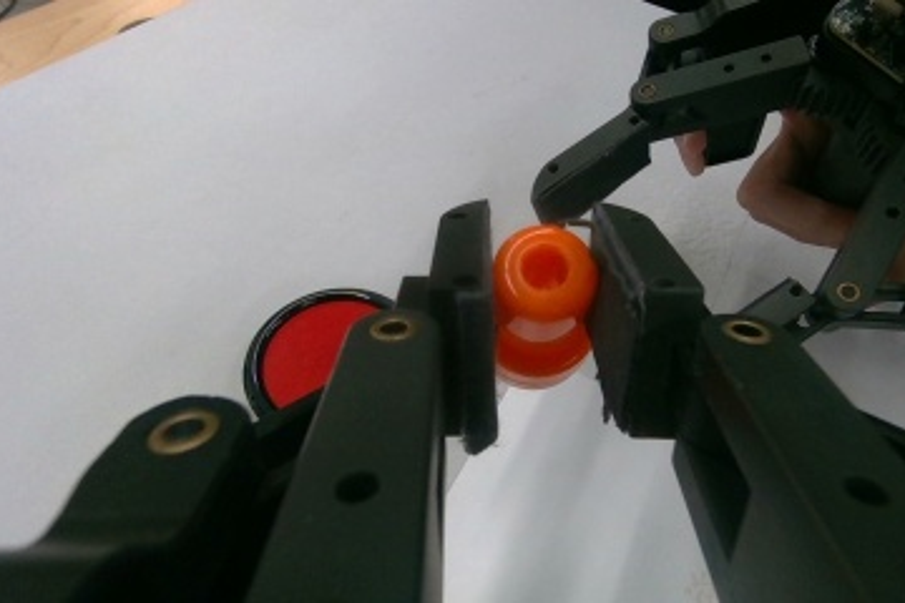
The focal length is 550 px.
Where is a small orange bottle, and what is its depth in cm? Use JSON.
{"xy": [544, 272], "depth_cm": 10.9}
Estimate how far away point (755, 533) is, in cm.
6.2
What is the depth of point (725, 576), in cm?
7.0
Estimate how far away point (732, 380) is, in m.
0.07
